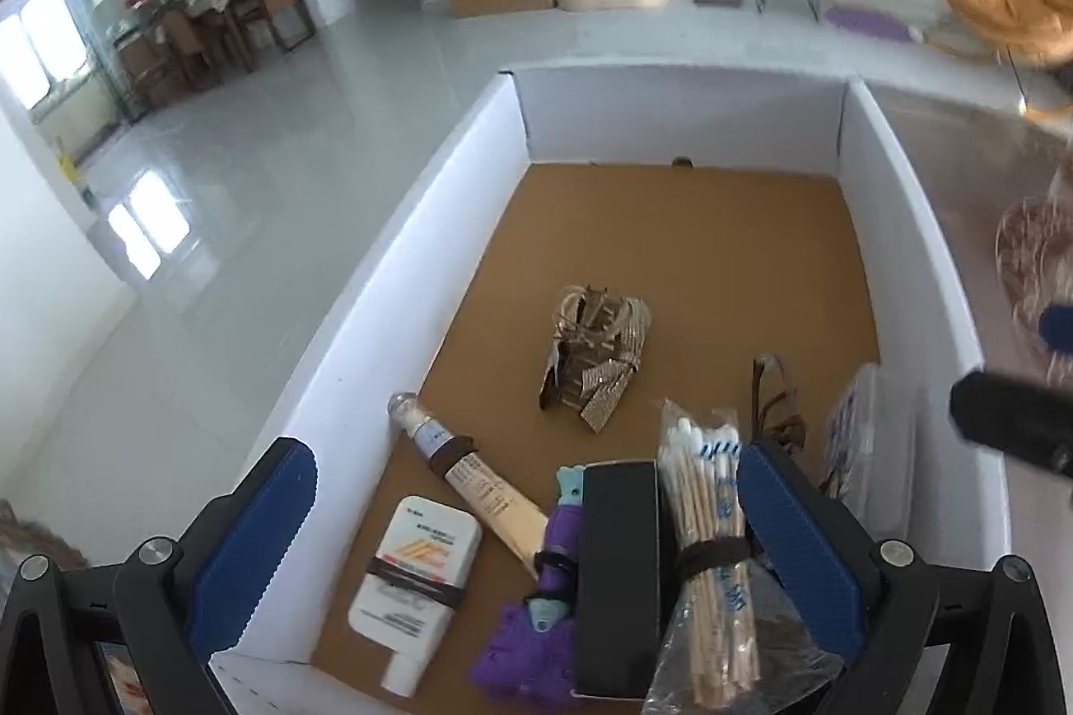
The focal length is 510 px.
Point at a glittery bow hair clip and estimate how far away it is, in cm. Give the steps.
Position in the image: (596, 357)
Edges: (551, 347), (637, 369)
Span in the image = sqrt((637 - 551)^2 + (369 - 347)^2) = 89 px
True span ≈ 5.5 cm
Distance = focal length * true span / span in the image = 510 * 5.5 / 89 = 31.5 cm
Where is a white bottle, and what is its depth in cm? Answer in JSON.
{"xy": [415, 575], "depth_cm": 23.5}
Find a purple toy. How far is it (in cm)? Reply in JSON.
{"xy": [543, 617], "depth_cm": 19.0}
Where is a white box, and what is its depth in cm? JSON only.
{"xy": [402, 254], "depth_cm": 31.0}
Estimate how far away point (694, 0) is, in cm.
222.4
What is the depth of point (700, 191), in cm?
40.7
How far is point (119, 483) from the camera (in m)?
1.12
